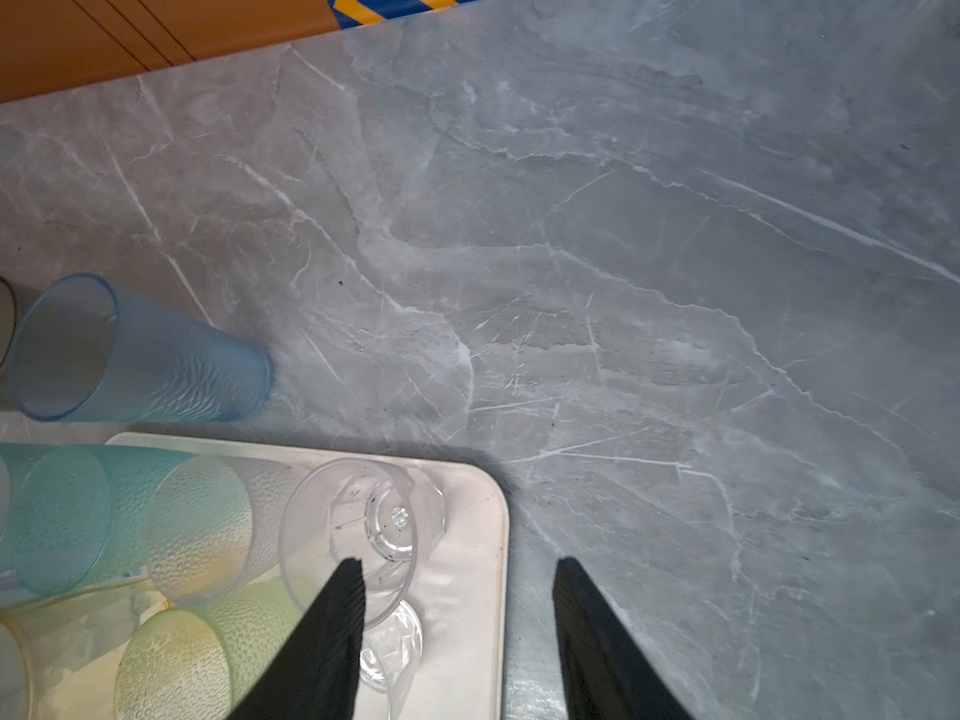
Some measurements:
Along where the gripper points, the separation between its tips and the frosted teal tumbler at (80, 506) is 11.2 centimetres.
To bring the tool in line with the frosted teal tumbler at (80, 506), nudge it left.
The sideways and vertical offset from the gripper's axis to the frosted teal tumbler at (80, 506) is 22.2 centimetres to the left and 9.6 centimetres down.
